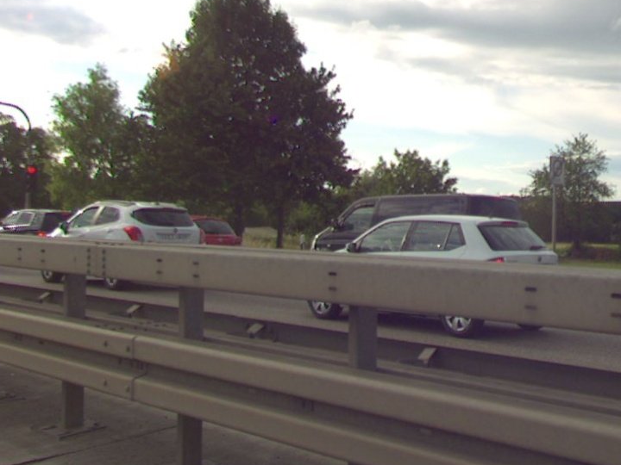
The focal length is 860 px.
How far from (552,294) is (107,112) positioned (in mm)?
34119

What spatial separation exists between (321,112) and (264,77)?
3.37 metres

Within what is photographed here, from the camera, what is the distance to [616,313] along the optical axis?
46.5 feet

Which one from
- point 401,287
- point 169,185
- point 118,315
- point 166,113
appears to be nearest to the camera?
point 401,287

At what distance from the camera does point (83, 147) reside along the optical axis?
40.4 m

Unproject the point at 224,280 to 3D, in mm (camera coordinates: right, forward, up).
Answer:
(-2008, 21605, -1119)

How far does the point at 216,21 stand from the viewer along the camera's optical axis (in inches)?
1538

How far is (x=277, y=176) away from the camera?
136 feet

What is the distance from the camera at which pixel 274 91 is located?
39026 mm

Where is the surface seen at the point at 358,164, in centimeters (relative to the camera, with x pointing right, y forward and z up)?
(220, 3875, 297)

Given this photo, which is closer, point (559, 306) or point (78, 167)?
point (559, 306)

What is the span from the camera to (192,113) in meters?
36.6

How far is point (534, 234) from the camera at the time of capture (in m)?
10.8

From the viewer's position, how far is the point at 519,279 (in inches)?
395

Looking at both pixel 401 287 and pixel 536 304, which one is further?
pixel 401 287

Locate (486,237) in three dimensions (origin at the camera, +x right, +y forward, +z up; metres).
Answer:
(2.13, 10.26, -0.06)

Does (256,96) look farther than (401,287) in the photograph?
Yes

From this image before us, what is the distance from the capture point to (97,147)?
42.3 metres

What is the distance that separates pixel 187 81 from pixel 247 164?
415 cm

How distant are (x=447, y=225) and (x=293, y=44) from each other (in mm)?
31620

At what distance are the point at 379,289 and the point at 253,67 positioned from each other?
94.8 ft

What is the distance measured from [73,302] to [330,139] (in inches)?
1155

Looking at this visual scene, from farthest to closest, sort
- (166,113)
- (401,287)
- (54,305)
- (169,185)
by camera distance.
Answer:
(166,113), (169,185), (54,305), (401,287)
